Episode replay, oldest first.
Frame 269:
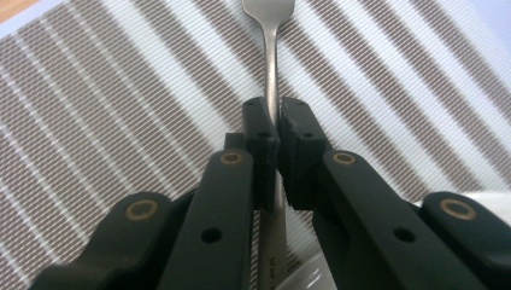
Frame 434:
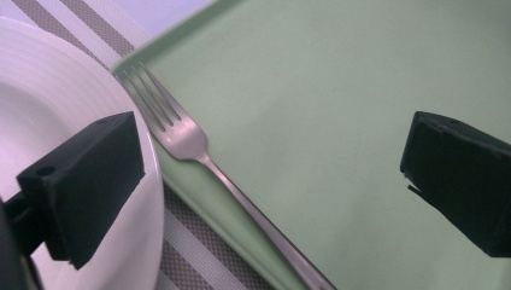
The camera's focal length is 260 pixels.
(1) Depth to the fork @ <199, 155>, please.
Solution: 15.7 cm
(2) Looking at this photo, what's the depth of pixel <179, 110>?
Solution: 16.5 cm
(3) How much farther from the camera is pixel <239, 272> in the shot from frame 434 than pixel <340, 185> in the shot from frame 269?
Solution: 7.3 cm
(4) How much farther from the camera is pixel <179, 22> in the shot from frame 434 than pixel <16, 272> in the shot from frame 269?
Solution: 8.0 cm
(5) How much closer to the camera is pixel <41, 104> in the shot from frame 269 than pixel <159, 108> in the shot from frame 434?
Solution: 5.6 cm
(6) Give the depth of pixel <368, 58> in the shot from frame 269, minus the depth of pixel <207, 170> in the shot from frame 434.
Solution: -3.0 cm
